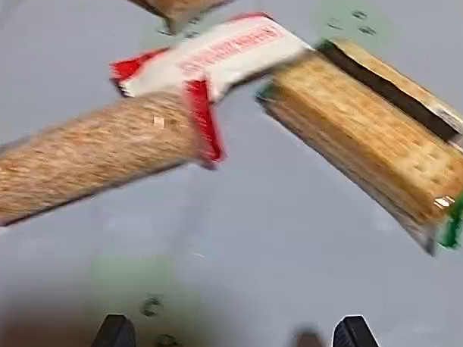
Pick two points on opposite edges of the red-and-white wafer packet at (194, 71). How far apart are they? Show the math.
True size: about 8.2 cm
Edges: (128, 96), (293, 34)
Size in pixels = sqrt((293 - 128)^2 + (96 - 34)^2) = 176 px
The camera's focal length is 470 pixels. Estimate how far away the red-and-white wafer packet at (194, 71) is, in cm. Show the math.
Depth = focal length * true size / size in pixels = 470 * 8.2 / 176 = 21.9 cm
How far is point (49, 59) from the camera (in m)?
0.24
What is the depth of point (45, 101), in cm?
21.7
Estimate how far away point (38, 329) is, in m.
0.15
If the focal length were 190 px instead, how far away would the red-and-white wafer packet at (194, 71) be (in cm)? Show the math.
Depth = focal length * true size / size in pixels = 190 * 8.2 / 176 = 8.9 cm
